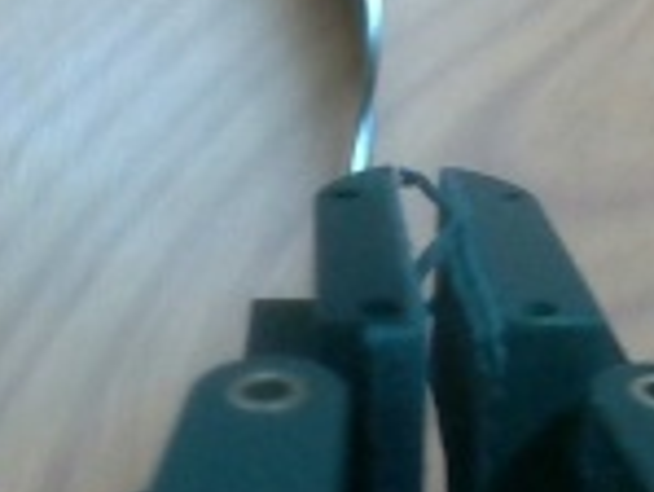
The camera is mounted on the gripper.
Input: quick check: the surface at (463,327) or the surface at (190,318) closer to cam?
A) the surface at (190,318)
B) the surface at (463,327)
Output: B)
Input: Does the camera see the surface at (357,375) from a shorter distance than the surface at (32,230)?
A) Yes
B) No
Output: A)
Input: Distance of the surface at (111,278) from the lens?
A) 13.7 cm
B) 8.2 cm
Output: A)
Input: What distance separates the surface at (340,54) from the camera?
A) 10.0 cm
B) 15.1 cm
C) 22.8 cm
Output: B)
